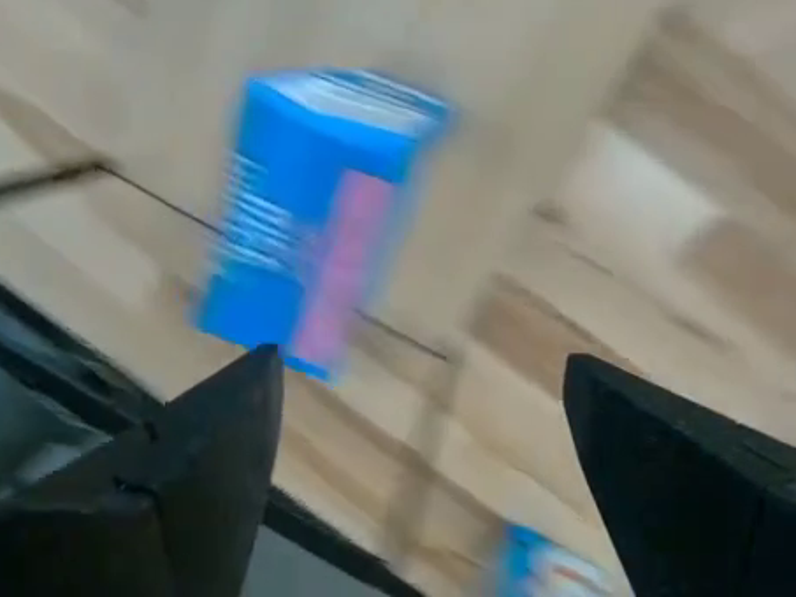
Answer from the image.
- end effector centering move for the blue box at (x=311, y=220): 26 mm to the left, then 19 mm up
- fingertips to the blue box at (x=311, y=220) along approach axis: 45 mm
